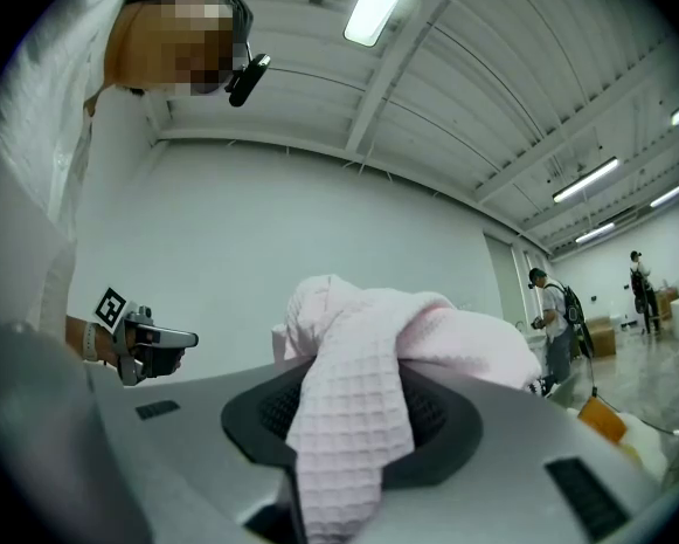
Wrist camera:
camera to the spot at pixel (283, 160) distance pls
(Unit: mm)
1478mm
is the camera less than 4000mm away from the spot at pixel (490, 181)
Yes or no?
Yes
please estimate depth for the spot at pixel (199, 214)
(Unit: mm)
1115mm
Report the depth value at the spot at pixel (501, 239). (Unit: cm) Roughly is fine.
246cm
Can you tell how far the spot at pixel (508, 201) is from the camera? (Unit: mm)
1980mm
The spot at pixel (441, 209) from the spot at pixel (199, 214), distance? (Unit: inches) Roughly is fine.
96in
